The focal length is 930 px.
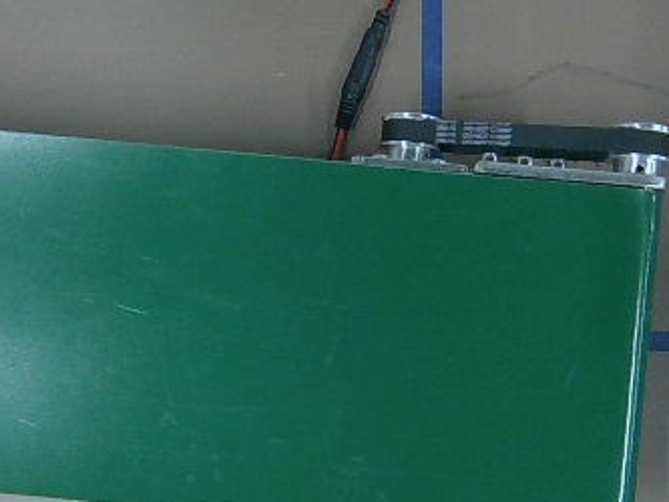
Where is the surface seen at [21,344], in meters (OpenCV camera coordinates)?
(-0.131, 0.039, 0.388)

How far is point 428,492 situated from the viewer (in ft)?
1.247

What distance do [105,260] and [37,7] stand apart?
14.8cm

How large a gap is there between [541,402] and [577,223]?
0.076 metres

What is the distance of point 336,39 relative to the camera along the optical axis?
456mm

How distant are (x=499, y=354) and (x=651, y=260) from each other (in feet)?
0.245

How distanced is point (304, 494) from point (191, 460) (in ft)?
0.161

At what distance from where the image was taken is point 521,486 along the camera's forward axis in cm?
37.9

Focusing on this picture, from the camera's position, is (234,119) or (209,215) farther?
(234,119)

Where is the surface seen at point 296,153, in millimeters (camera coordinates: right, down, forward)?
(-18, -47, 453)

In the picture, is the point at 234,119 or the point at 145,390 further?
the point at 234,119

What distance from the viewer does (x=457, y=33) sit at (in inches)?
17.93

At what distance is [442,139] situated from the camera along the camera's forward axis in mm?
404

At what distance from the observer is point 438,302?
1.260 ft

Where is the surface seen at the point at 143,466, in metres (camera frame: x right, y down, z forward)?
(-0.080, 0.090, 0.384)

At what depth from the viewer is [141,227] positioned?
0.388 m

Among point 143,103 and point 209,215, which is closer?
point 209,215

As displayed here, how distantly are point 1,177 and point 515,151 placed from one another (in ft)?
0.711

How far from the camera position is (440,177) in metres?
0.384

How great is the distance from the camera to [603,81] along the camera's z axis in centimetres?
45.4

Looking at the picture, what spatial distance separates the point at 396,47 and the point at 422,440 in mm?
192
